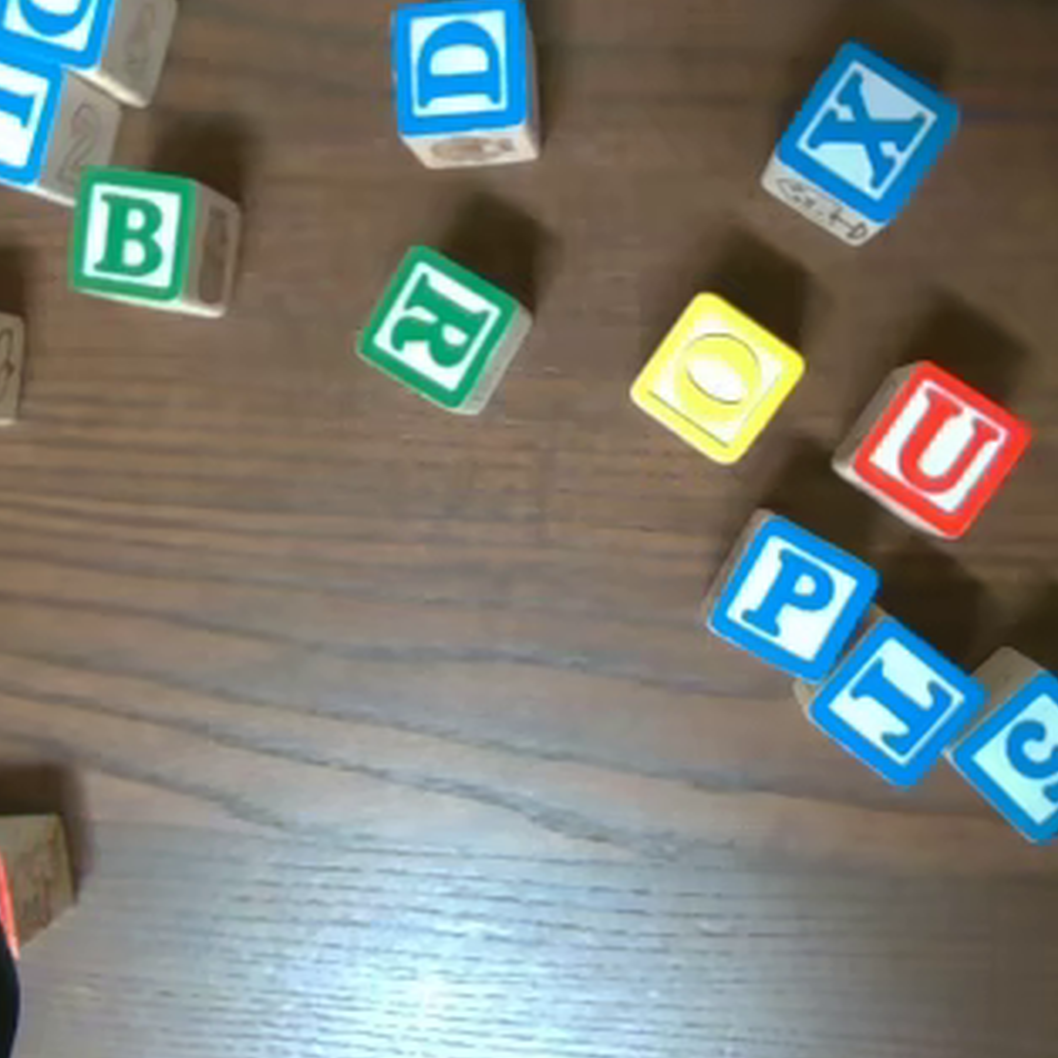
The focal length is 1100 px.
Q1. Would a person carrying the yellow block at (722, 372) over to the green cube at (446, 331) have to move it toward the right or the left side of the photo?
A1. Left

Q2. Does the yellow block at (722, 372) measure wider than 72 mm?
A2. No

